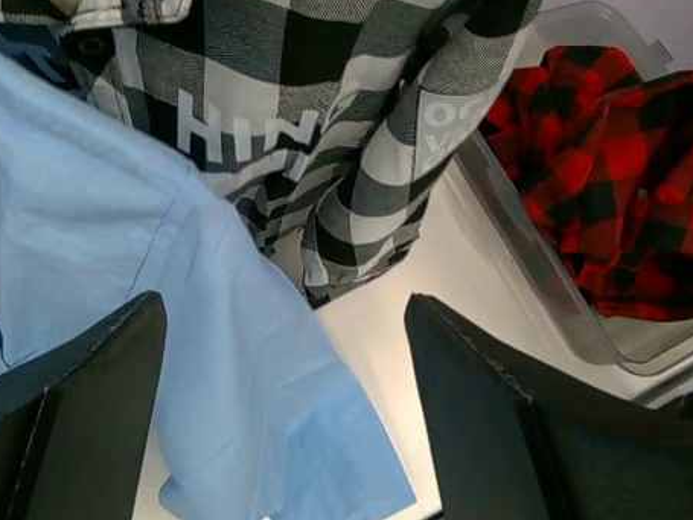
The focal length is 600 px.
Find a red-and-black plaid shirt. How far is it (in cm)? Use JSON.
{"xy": [609, 156], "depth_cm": 56.8}
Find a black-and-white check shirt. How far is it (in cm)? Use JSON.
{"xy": [309, 26], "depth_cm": 23.0}
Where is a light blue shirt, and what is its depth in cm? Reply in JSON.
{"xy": [0, 217], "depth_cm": 23.5}
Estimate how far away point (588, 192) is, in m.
0.575
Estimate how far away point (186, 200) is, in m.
0.227
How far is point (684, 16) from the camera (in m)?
0.740
